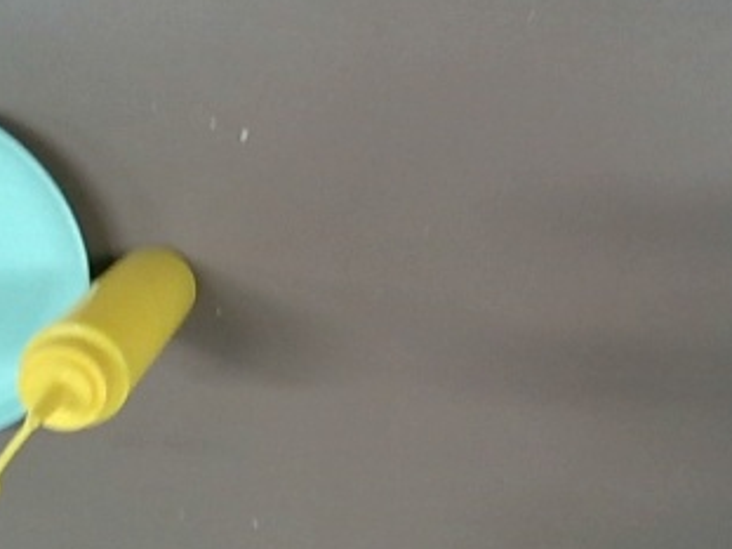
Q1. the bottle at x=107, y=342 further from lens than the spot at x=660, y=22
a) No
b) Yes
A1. a

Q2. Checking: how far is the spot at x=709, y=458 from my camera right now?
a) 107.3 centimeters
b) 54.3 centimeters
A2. b

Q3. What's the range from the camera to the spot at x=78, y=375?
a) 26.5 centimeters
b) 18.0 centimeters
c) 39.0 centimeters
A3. c

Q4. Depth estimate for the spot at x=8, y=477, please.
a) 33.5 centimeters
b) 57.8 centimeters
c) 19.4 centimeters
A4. b

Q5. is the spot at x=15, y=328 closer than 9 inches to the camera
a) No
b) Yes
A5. a

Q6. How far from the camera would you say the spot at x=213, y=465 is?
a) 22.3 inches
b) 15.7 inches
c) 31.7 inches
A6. a

